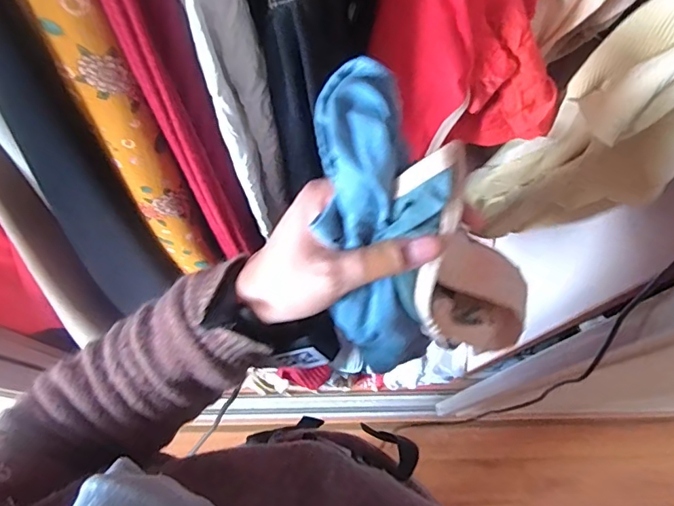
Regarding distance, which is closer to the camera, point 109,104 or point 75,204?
point 109,104

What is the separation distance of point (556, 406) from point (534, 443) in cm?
11.3

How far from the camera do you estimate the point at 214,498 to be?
11.67 inches

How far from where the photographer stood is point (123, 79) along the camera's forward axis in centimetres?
29.3

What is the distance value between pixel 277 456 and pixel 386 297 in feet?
0.56

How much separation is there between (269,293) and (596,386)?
1.26 meters

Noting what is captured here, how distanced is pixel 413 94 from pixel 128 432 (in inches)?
12.34

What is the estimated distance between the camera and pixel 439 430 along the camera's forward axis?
55.32 inches

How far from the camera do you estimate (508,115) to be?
425mm

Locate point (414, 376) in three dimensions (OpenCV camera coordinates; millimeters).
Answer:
(191, 309, 1269)

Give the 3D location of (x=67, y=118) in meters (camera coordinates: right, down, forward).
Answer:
(-0.177, -0.088, 0.329)

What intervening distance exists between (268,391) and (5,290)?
0.89 meters

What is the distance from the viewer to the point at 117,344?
0.33 metres

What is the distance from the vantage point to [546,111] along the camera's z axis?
1.344ft

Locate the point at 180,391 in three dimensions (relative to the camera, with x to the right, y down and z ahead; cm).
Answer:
(-10.3, 9.1, 32.5)

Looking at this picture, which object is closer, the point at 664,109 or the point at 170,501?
the point at 170,501

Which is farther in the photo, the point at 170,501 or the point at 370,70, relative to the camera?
the point at 370,70

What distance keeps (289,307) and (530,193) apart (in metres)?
0.27

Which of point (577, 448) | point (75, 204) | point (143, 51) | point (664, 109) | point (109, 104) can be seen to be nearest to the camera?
point (143, 51)

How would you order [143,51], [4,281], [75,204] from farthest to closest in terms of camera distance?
[4,281] → [75,204] → [143,51]

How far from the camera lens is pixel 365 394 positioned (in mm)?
1321

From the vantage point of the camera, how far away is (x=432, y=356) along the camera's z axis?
118.5 centimetres

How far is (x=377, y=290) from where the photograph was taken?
303 millimetres
